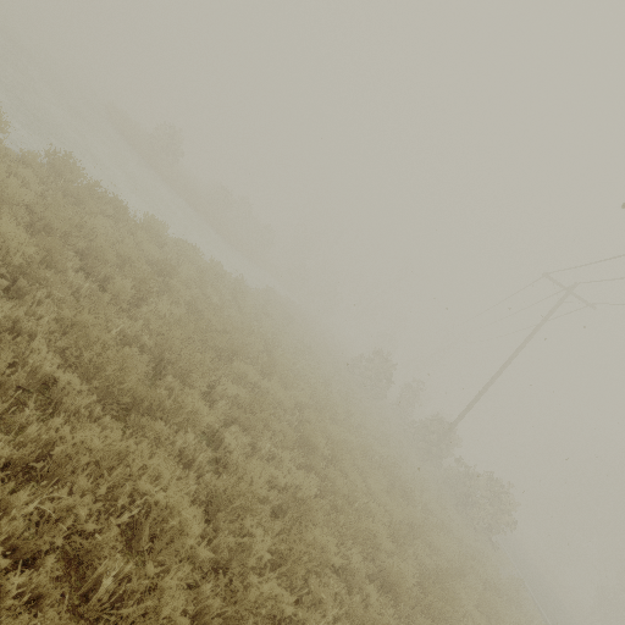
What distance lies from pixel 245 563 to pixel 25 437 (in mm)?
2708

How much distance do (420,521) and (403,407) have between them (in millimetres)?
15858

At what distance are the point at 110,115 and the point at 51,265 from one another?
84.0ft

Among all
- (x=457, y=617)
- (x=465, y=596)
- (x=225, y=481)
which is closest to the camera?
(x=225, y=481)

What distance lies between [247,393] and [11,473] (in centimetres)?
502

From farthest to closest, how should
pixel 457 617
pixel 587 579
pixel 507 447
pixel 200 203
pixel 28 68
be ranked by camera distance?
pixel 507 447
pixel 587 579
pixel 200 203
pixel 28 68
pixel 457 617

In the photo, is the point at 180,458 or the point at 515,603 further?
the point at 515,603

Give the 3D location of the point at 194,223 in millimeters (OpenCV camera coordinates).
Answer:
(-6882, -5108, 22274)

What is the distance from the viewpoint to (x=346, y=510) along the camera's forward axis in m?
6.91

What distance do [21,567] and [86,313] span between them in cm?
270

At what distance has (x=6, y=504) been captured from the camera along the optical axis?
2.65 metres

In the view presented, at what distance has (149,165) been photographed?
2425cm

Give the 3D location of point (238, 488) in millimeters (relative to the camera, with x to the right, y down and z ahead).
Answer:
(-885, 2081, 4518)

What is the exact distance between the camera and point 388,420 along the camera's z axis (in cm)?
2089

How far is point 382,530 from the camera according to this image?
7.09m

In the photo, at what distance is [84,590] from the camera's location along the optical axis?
2790 mm

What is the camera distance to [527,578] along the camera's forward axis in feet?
68.7

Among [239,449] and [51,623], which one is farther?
[239,449]

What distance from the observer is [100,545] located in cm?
300

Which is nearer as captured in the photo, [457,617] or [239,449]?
[239,449]

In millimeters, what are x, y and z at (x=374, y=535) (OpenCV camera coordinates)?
(1152, 4270, 7493)

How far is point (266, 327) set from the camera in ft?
44.8
